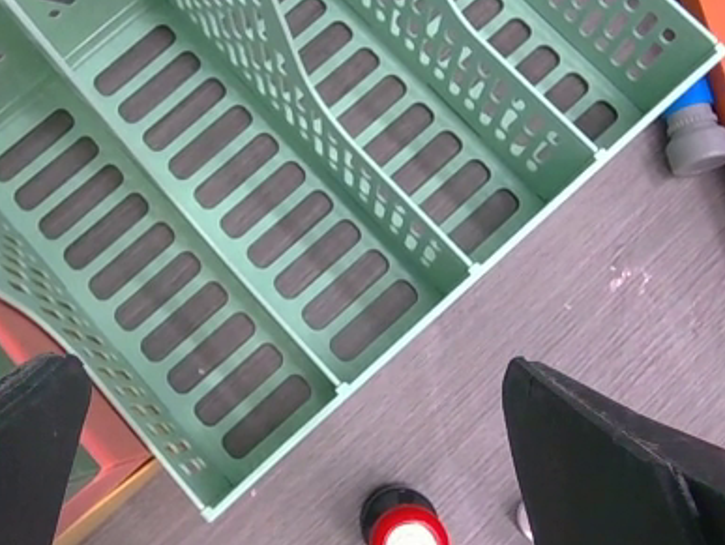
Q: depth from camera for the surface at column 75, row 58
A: 429 mm.
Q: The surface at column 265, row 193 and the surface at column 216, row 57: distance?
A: 88 mm.
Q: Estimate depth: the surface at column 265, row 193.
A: 426 mm.
